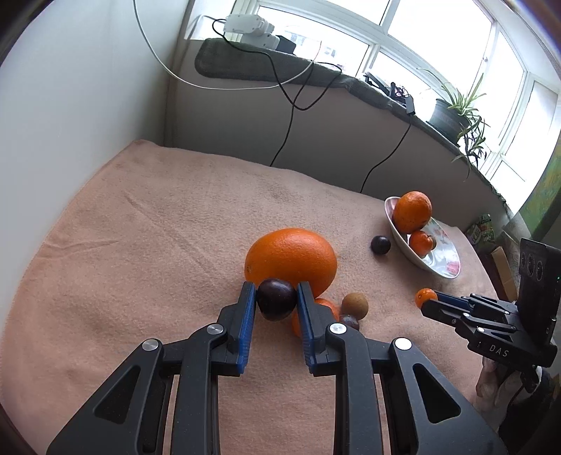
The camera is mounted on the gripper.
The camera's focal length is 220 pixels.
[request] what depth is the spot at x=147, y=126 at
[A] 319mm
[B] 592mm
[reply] A
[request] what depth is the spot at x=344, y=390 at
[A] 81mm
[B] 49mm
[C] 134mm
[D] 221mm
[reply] B
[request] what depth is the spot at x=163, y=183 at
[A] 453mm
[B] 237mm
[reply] B
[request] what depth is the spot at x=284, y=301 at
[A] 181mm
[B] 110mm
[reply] B
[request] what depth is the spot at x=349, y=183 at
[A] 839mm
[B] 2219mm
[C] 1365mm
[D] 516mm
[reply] D
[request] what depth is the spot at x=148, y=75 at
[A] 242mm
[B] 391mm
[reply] A
